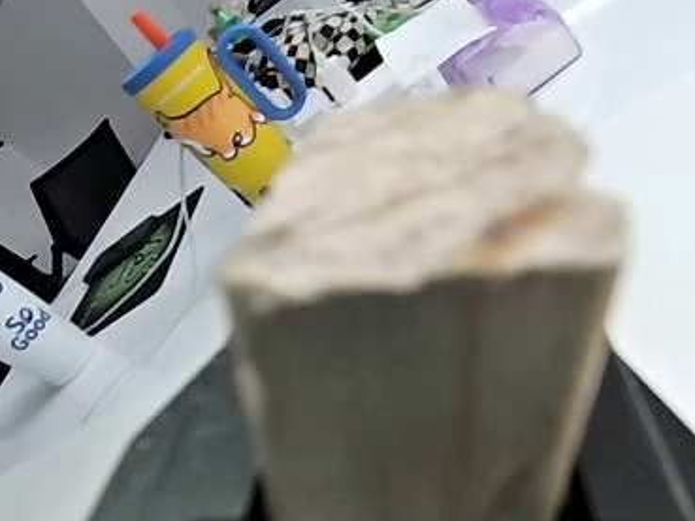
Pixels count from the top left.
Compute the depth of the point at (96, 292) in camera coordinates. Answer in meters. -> 0.893m
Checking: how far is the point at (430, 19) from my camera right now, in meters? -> 0.520m
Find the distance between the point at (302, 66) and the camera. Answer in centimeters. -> 70.9cm
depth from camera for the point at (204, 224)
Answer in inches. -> 31.5in
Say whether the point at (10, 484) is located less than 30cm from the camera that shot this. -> nope
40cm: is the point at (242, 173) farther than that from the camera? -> yep
